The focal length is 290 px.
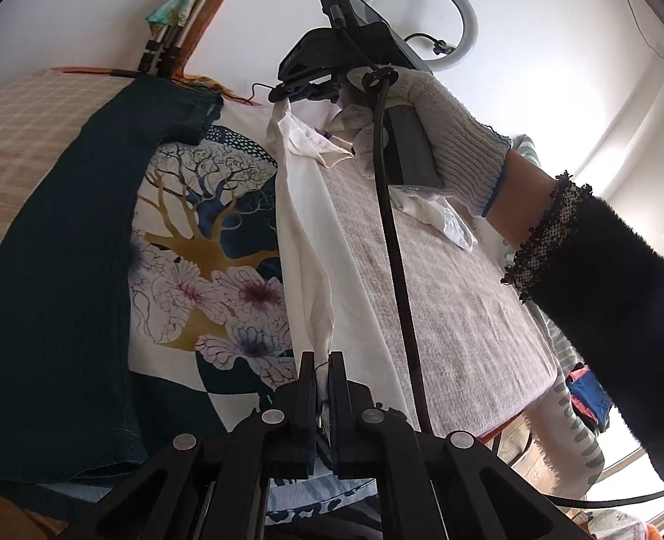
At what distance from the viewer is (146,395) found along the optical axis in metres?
0.09

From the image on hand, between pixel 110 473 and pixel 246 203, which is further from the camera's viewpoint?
pixel 246 203

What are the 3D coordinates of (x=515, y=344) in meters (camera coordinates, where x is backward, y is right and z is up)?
(-0.400, 0.312, -0.120)

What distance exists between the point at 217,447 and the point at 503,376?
0.35 metres

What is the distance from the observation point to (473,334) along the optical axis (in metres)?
0.31

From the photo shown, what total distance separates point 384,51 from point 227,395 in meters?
0.23

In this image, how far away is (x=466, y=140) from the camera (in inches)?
6.08

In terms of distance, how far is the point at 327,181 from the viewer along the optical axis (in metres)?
0.37

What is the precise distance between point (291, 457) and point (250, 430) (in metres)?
0.01

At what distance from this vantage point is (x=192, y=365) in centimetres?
11.6

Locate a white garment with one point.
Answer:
(309, 238)

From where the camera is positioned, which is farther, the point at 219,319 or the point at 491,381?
the point at 491,381

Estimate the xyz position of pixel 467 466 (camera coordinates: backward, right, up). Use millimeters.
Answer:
(-50, 33, -46)

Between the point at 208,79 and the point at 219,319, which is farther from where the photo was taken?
the point at 208,79

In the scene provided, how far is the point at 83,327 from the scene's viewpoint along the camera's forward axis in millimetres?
86

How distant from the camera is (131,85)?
275mm

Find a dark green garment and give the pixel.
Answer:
(57, 266)

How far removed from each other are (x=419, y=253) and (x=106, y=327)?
14.14 inches

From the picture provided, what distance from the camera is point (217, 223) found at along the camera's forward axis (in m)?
0.19
